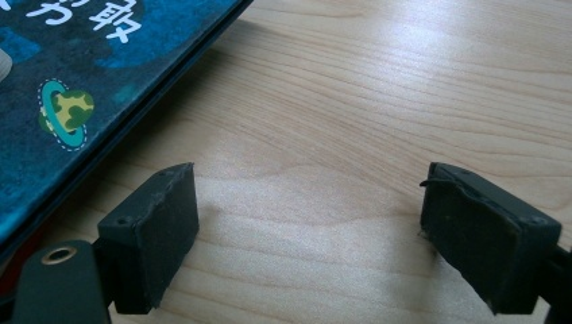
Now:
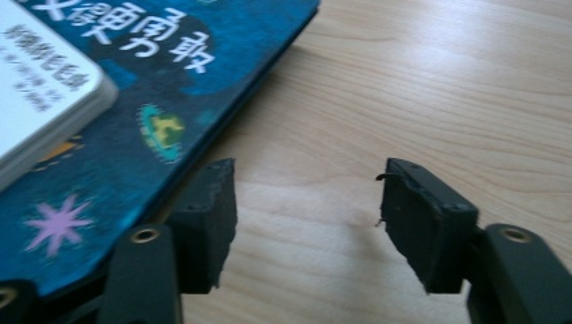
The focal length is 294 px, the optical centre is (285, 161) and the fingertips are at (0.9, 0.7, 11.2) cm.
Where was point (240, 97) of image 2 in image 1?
[173, 71]
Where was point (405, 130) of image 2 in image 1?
[375, 112]
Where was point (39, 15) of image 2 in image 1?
out of view
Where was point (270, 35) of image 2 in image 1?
[212, 1]
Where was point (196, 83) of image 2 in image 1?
[116, 54]
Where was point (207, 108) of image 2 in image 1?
[127, 83]
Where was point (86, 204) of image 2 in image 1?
out of view
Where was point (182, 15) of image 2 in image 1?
out of view
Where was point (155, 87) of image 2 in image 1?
[64, 59]
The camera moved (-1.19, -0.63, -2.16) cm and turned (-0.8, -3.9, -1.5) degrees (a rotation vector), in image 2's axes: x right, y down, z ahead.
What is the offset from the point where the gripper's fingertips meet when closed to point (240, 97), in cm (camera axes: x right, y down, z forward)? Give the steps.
Match in image 1: (173, 71)
Lens distortion: small
Without the rotation = (173, 71) rotated by (0.8, 3.9, 1.5) degrees = (197, 66)
Parallax in x = 197 - 240 = -43 px
Pixels from centre = 197 - 285 = -88 px
Depth = (focal length * move right - pixels from centre * move ahead) / parallax = (294 * (-1.19) - (-88) * (-2.16)) / (-43) = (-349.86 - 190.08) / (-43) = -539.94 / (-43) = 12.6 cm
Right of the camera = (x - centre x) * depth / focal length = (240 - 285) * 12.6 / 294 = -1.9 cm
Down from the camera = (y - centre y) * depth / focal length = (97 - 161) * 12.6 / 294 = -2.7 cm
From the fingertips = (right, down, depth) - fingertips = (-1.9, -2.7, 12.6) - (0.9, 0.7, 11.2) = (-2.8, -3.4, 1.4) cm
Is that point where the fingertips would close? no
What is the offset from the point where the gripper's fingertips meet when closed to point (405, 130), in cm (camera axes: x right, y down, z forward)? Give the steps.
Match in image 1: (375, 112)
Lens distortion: small
Without the rotation = (375, 112) rotated by (0.8, 3.9, 1.5) degrees = (399, 109)
Parallax in y = 109 - 130 = -21 px
Pixels from centre = 109 - 161 = -52 px
Depth = (focal length * move down - pixels from centre * move ahead) / parallax = (294 * (-0.63) - (-52) * (-2.16)) / (-21) = (-185.22 - 112.32) / (-21) = -297.54 / (-21) = 14.2 cm
Right of the camera = (x - centre x) * depth / focal length = (405 - 285) * 14.2 / 294 = 5.8 cm
Down from the camera = (y - centre y) * depth / focal length = (130 - 161) * 14.2 / 294 = -1.5 cm
From the fingertips = (right, down, depth) - fingertips = (5.8, -1.5, 14.2) - (0.9, 0.7, 11.2) = (4.9, -2.2, 3.0) cm
Is that point where the fingertips would close? no
